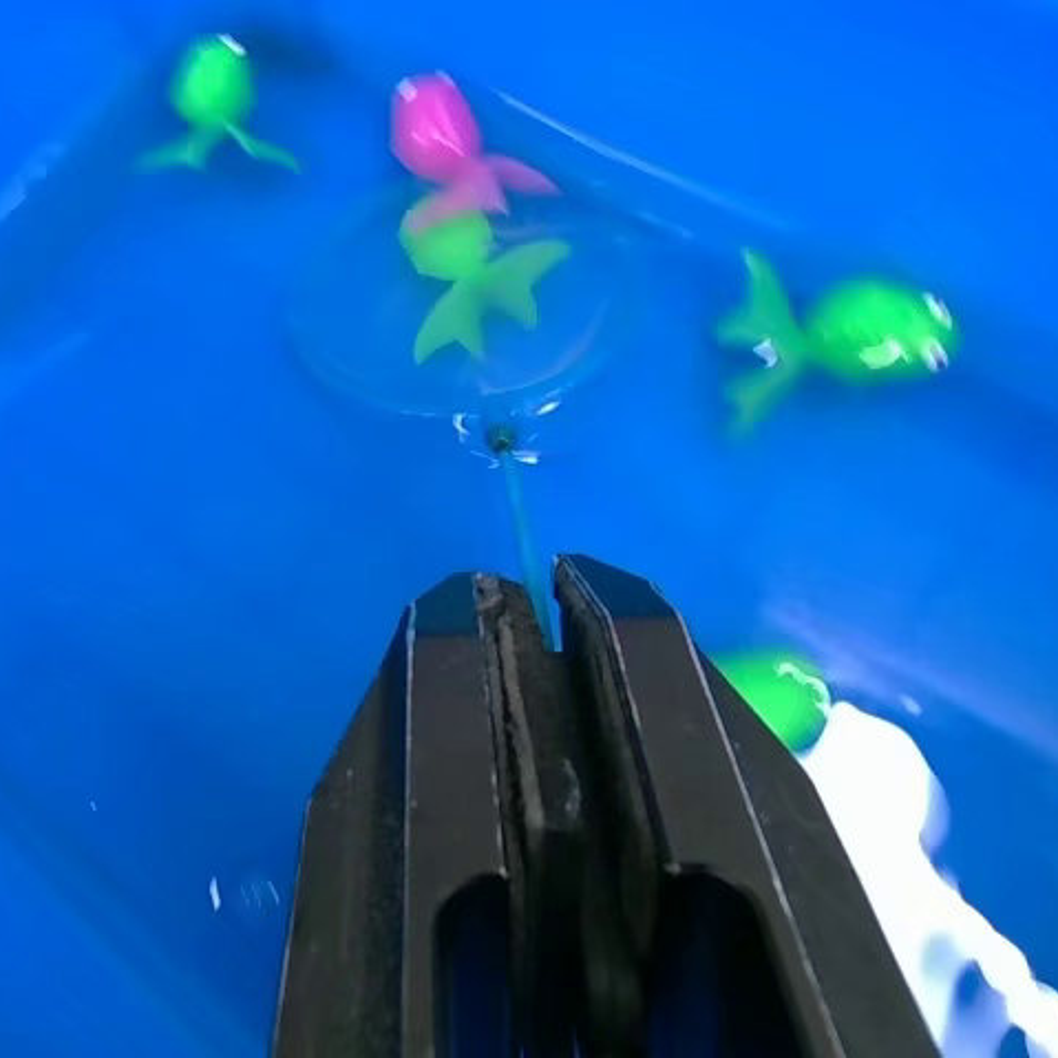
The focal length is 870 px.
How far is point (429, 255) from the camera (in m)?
0.166
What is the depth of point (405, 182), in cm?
17.5
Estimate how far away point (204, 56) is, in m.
0.189
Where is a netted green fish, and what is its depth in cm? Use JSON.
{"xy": [473, 272], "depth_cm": 16.4}
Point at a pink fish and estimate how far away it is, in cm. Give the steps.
Location: (436, 124)
Endpoints: (455, 86), (485, 211)
Span in pixels = √((485 - 455)² + (211 - 86)²) = 129 px
Real span ≈ 2.4 cm
Depth = focal length × real span / span in pixels = 870 × 2.4 / 129 = 16.2 cm
